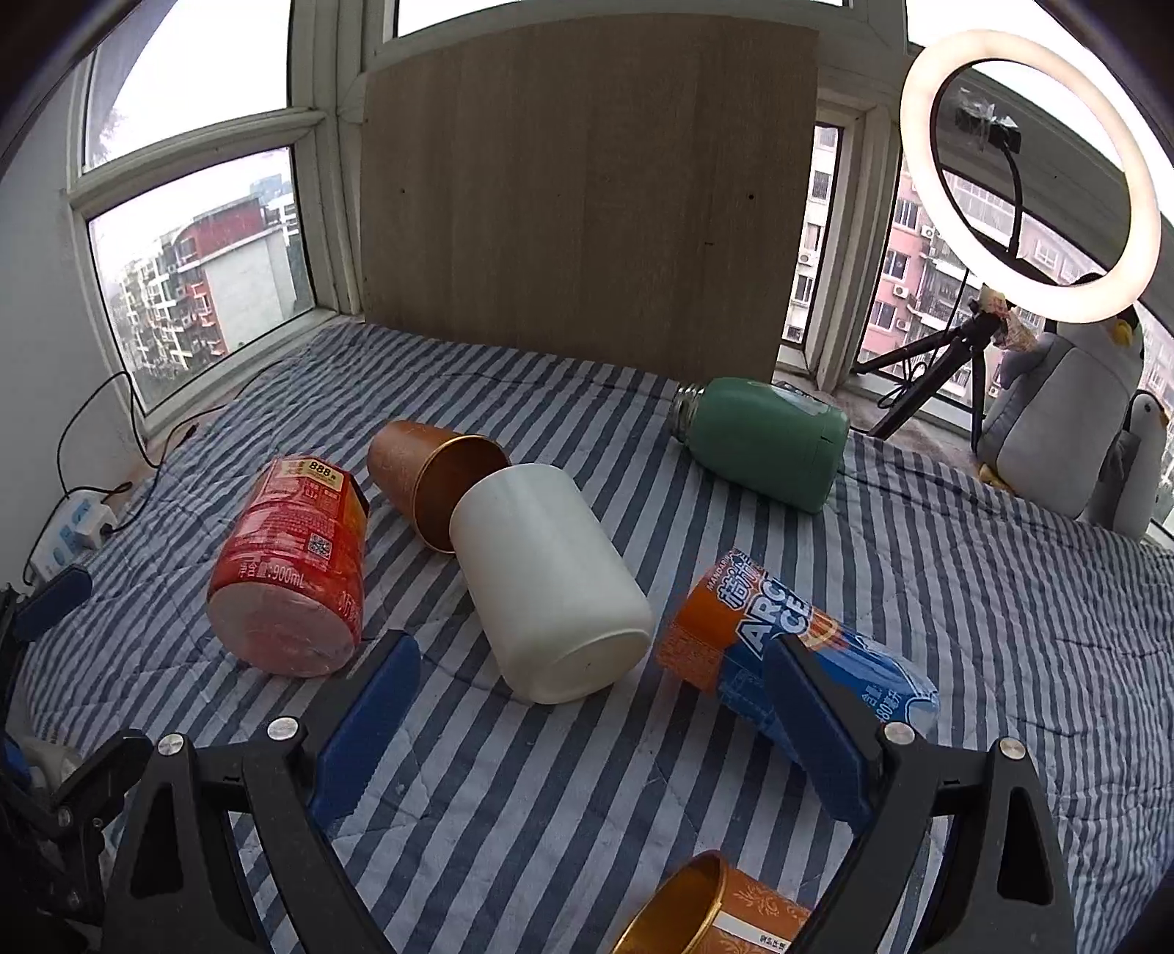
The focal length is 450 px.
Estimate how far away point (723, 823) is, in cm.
15.9
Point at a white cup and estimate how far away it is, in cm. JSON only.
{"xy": [547, 580], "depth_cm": 17.6}
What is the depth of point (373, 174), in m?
0.427
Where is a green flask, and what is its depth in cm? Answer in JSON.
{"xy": [764, 441], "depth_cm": 27.9}
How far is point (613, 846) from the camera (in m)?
0.153
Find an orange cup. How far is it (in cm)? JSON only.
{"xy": [434, 481], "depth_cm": 24.8}
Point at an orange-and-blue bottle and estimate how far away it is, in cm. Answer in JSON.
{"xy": [844, 662], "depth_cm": 15.1}
